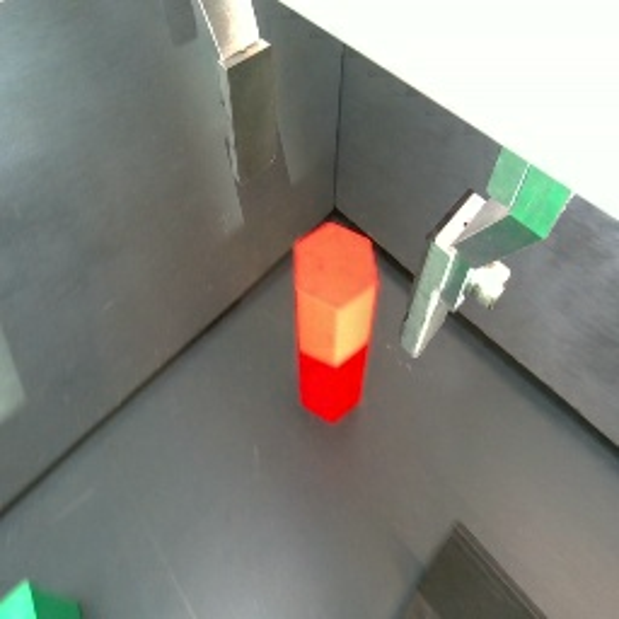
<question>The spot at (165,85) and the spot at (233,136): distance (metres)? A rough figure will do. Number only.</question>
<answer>0.20</answer>
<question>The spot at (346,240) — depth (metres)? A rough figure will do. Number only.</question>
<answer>0.22</answer>
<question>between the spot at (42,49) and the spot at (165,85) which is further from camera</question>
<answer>spot at (165,85)</answer>
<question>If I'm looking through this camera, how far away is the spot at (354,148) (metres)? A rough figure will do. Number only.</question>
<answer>0.36</answer>
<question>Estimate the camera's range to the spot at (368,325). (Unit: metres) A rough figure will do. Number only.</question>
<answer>0.22</answer>
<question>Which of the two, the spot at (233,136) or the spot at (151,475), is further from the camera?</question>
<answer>spot at (151,475)</answer>
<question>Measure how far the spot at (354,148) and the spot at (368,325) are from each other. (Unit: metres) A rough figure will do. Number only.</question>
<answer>0.18</answer>
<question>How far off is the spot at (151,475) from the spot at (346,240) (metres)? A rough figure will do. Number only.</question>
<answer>0.18</answer>
